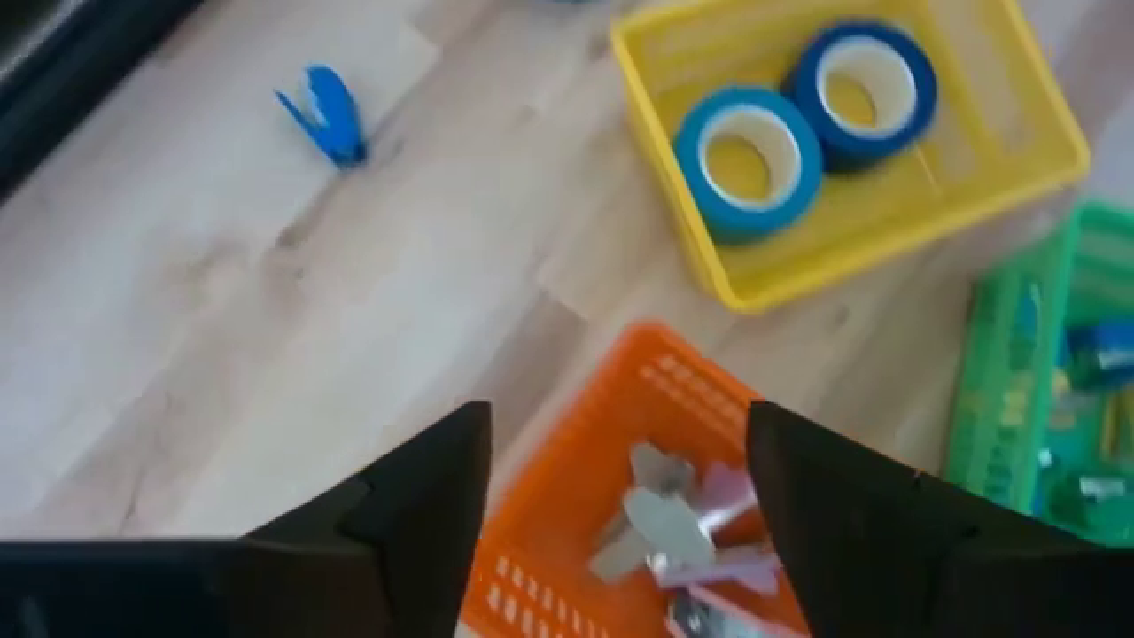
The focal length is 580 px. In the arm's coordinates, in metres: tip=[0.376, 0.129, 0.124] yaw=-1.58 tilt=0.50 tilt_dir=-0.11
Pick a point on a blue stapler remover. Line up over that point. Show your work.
Blue stapler remover: at (332, 124)
Spot straight below the gripper: (586, 420)
Offset right in the picture ≈ -0.101 m
Offset up in the picture ≈ 0.117 m
Picture right, in the arm's axes = (cos(yaw), sin(yaw)) = (cos(-1.58), sin(-1.58)) = (-0.009, -1.000)
Picture up, in the arm's axes = (-sin(yaw), cos(yaw)) = (1.000, -0.009)
Move = offset right * picture right + offset up * picture up = -0.101 * (-0.009, -1.000) + 0.117 * (1.000, -0.009) = (0.118, 0.100) m
Goal = tip + move = (0.376, 0.129) + (0.118, 0.100) = (0.494, 0.229) m
Distance to move = sqrt(0.118^2 + 0.100^2) = 0.155 m
Lined up already (within 0.02 m)? 0.155 >= 0.02, so no
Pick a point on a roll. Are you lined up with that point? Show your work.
Roll: at (750, 114)
Spot straight below the gripper: (586, 420)
Offset right in the picture ≈ 0.068 m
Offset up in the picture ≈ 0.123 m
Picture right, in the arm's axes = (cos(yaw), sin(yaw)) = (cos(-1.58), sin(-1.58)) = (-0.009, -1.000)
Picture up, in the arm's axes = (-sin(yaw), cos(yaw)) = (1.000, -0.009)
Move = offset right * picture right + offset up * picture up = 0.068 * (-0.009, -1.000) + 0.123 * (1.000, -0.009) = (0.122, -0.069) m
Goal = tip + move = (0.376, 0.129) + (0.122, -0.069) = (0.498, 0.060) m
Distance to move = sqrt(0.122^2 + (-0.069)^2) = 0.140 m
Lined up (within 0.02 m)? 0.140 >= 0.02, so no
